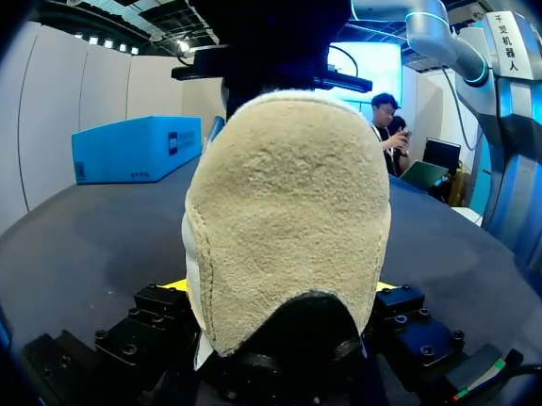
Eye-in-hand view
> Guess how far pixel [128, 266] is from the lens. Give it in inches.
5.7 inches
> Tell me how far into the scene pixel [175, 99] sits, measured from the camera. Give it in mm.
2213 millimeters
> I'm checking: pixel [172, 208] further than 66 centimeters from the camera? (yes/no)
no
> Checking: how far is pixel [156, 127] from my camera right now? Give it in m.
0.343 meters
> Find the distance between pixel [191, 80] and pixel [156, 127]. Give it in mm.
2506 millimeters
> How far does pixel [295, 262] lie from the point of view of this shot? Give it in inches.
2.0 inches
